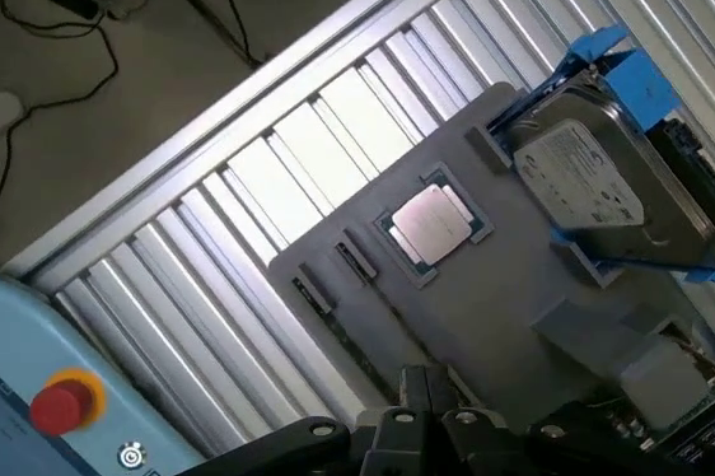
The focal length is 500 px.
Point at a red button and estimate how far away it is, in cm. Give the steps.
Location: (57, 407)
Opposite edges: (51, 386), (72, 429)
Size in the image = sqrt((72 - 51)^2 + (429 - 386)^2) = 48 px
Physical size: about 2.8 cm
Distance from the camera = focal length * physical size / size in the image = 500 * 2.8 / 48 = 29.2 cm
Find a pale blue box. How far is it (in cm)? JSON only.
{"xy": [29, 348], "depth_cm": 30.0}
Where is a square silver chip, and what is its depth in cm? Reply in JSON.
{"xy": [428, 224], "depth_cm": 32.4}
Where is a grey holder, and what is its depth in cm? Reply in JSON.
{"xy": [513, 283], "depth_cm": 33.8}
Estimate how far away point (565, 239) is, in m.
0.332
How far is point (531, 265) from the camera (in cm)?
33.8
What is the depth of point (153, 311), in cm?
34.8
